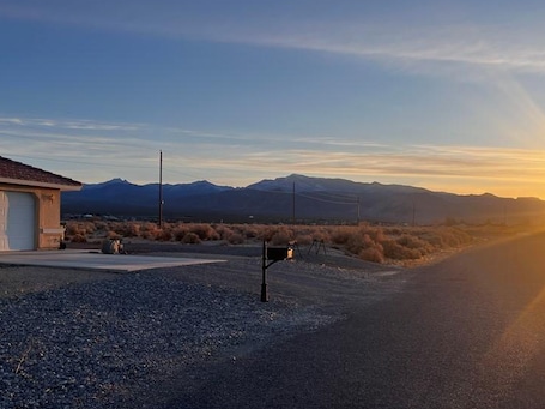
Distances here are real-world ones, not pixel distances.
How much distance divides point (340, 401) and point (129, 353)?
12.4ft

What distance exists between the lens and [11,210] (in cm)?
2508

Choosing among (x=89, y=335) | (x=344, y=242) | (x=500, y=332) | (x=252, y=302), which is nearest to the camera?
(x=89, y=335)

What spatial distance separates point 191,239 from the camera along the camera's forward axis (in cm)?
4910

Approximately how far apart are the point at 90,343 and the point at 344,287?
11943 mm

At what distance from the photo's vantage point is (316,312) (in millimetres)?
16224

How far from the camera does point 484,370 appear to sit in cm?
1021

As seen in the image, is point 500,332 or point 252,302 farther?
point 252,302

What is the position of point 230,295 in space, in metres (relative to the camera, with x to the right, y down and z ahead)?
(-0.93, 2.02, 17.04)

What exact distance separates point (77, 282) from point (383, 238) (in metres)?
35.0

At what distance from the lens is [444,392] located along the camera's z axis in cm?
879

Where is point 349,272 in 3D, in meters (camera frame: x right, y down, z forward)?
(2.73, 2.44, 27.30)

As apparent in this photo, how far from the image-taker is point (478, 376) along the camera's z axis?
9.80 metres

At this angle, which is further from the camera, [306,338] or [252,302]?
[252,302]

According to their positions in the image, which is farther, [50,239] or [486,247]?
[486,247]

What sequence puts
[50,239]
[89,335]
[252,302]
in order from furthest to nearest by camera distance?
[50,239], [252,302], [89,335]

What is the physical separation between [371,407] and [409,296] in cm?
1221

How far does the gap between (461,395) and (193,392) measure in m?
3.07

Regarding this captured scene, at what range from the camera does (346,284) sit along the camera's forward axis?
22.9 meters

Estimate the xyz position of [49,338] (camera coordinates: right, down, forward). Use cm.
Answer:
(-317, 191, 1105)

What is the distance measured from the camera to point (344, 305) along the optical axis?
58.2 feet

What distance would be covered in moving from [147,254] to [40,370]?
62.8 ft

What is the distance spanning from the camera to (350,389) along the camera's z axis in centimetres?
889
